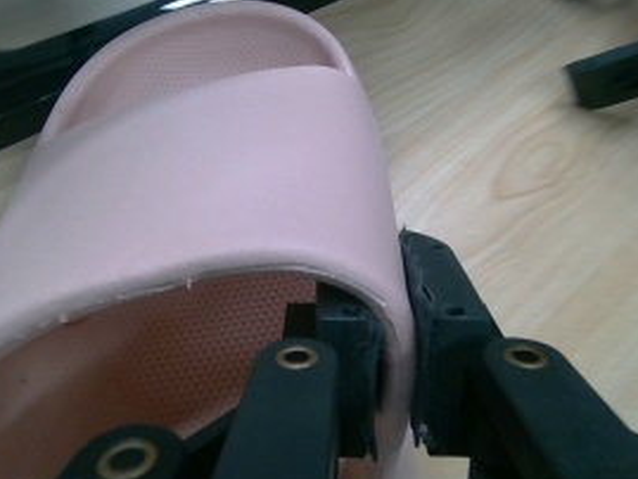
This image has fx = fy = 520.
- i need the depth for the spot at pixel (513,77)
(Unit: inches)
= 9.3
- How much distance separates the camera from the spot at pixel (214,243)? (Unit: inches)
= 3.2
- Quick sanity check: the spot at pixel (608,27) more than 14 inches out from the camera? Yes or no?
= no
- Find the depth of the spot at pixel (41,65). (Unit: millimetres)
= 184
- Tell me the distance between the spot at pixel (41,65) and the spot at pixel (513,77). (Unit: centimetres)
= 19.6
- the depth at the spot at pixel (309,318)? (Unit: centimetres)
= 8.9
